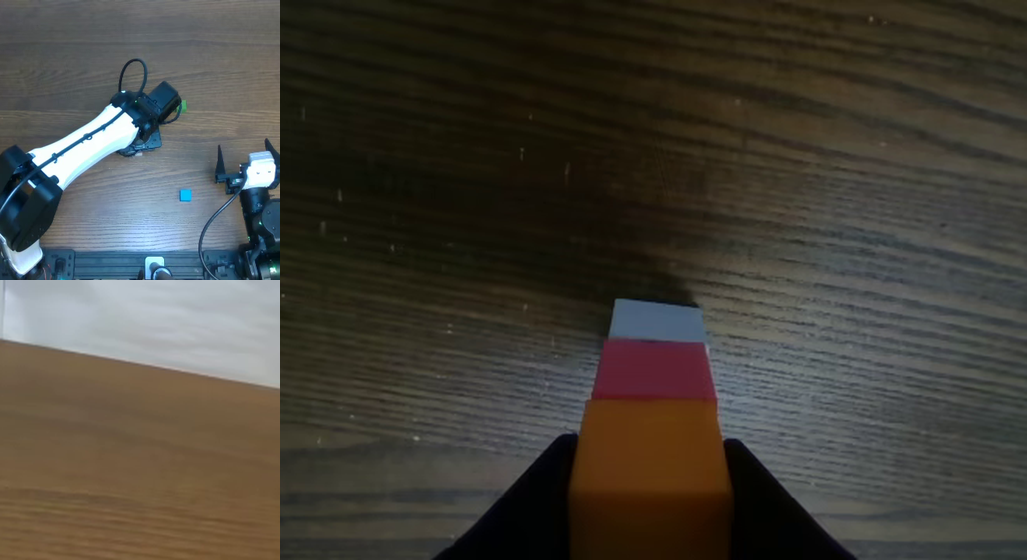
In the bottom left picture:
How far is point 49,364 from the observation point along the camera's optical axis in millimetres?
613

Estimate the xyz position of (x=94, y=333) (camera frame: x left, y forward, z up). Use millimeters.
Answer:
(53, 642, 98)

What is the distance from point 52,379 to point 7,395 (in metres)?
0.060

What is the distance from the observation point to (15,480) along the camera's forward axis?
0.416 meters

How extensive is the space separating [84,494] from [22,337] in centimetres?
30.2

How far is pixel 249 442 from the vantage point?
52.1 cm

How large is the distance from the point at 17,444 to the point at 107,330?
0.225 metres

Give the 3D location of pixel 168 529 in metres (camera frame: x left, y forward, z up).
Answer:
(-0.021, 0.389, -0.079)

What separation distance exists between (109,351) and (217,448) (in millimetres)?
212

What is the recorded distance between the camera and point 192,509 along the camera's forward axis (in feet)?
1.365

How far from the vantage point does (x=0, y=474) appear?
422 millimetres

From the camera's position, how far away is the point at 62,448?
18.37 inches

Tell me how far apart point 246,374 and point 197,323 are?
82mm

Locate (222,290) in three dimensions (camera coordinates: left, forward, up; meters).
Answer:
(-0.089, 0.602, 0.137)

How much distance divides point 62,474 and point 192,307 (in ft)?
0.894

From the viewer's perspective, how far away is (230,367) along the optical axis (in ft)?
2.108

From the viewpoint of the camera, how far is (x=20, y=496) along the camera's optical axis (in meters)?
0.402

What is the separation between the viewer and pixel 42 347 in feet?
2.142

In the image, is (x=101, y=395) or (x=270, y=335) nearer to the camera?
(x=101, y=395)
